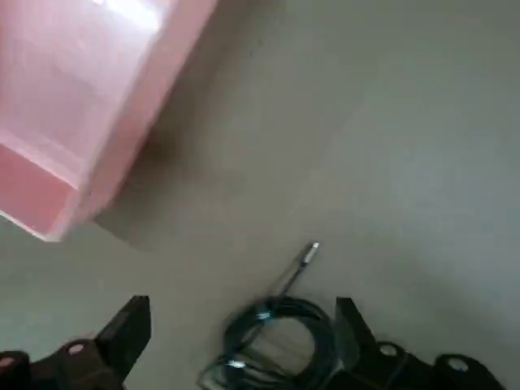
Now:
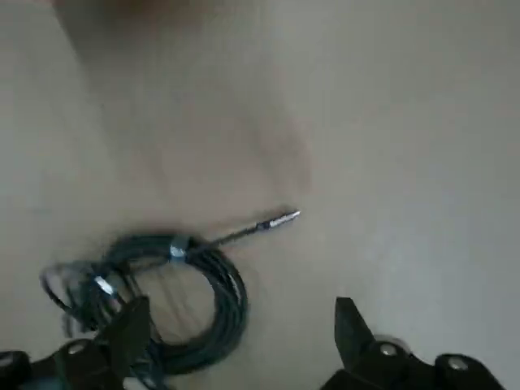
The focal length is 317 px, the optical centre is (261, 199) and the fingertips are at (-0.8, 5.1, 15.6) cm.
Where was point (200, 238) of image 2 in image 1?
[271, 297]
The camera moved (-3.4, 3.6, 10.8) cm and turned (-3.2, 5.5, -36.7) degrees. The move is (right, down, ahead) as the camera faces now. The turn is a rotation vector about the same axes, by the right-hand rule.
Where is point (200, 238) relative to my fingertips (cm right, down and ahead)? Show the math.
Same point in image 1: (271, 297)
Lens distortion: small
Without the rotation = (271, 297) rotated by (3.2, -5.5, 36.7) degrees = (188, 257)
Shift in y = 257 − 238 = 19 px
Pixels from centre = 257 − 199 = 58 px
Depth = (focal length × move down − pixels from centre × move ahead) / shift = (317 × 3.6 − 58 × 10.8) / 19 = (1141.2 − 626.4) / 19 = 514.8 / 19 = 27.1 cm
Right of the camera = (x − centre x) × depth / focal length = (200 − 261) × 27.1 / 317 = -5.2 cm
Down from the camera = (y − centre y) × depth / focal length = (238 − 199) × 27.1 / 317 = 3.3 cm
From the fingertips = (right, down, depth) − fingertips = (-5.2, 3.3, 27.1) − (-0.8, 5.1, 15.6) = (-4.4, -1.8, 11.5) cm
Is that point where the fingertips would close? no
